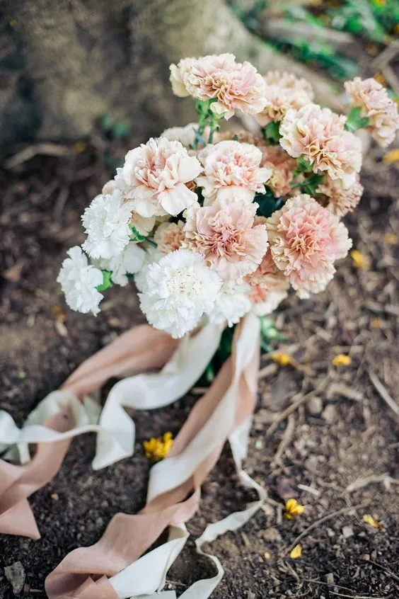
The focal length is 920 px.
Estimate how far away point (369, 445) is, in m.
0.86
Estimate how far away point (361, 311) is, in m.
0.97
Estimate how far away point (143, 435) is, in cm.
85.7
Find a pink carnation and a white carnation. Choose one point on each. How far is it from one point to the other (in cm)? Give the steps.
Pink carnation: at (306, 243), depth ≈ 66.9 cm
White carnation: at (178, 292), depth ≈ 65.2 cm
Gap in the image plane ≈ 9.9 cm
Depth gap = 66.9 − 65.2 = 1.7 cm
Straight-line distance = √(gap in the image plane² + depth gap²) = √(9.9² + 1.7²) = 10.0 cm
